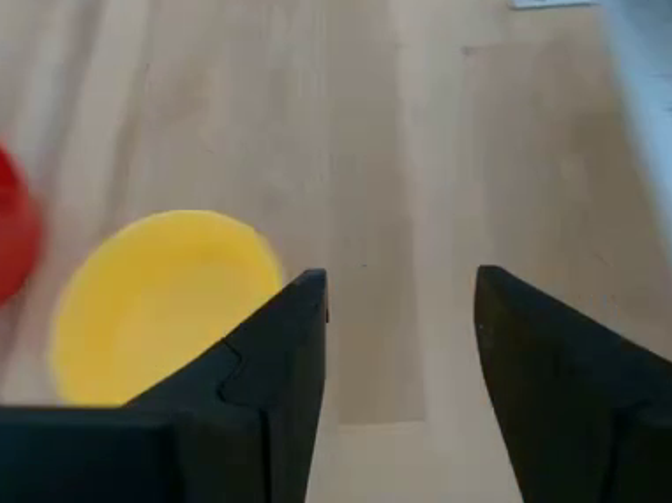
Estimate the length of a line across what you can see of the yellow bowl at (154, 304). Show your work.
Actual span ≈ 12.0 cm
Edge pixels: (50, 370), (251, 227)
Apparent span = sqrt((251 - 50)^2 + (370 - 227)^2) = 247 px
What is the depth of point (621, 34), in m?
0.23
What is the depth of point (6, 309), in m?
0.34
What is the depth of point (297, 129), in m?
0.39
